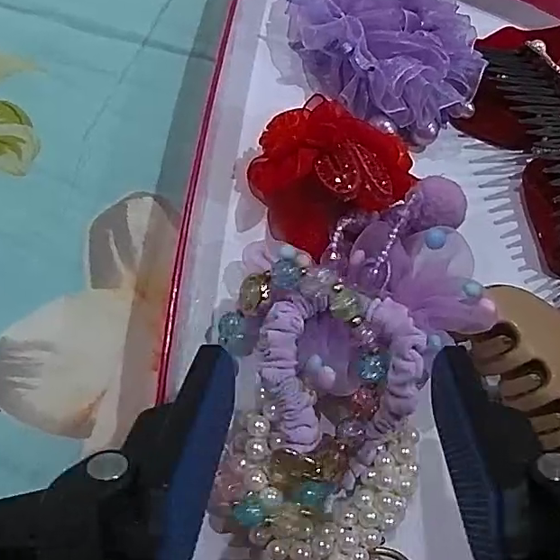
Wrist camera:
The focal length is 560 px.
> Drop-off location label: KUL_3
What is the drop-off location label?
The drop-off location label is KUL_3.
> To grasp the red flower seen at (325, 166), what opening width is needed? Roughly is fine. Reply in plain English.
The real-world width of the red flower seen at (325, 166) is close to 4 centimeters.
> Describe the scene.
A gripper with two dark jaws is held over a white tray of hair accessories. The tray holds fabric flowers, a scrunchie, strings of beads and pearls, and some combs and clips. Beside it is a light blue surface with a large floral print.
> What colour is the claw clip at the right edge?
Tan or light brown
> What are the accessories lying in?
They are in a shallow white tray or box with a thin red edge.
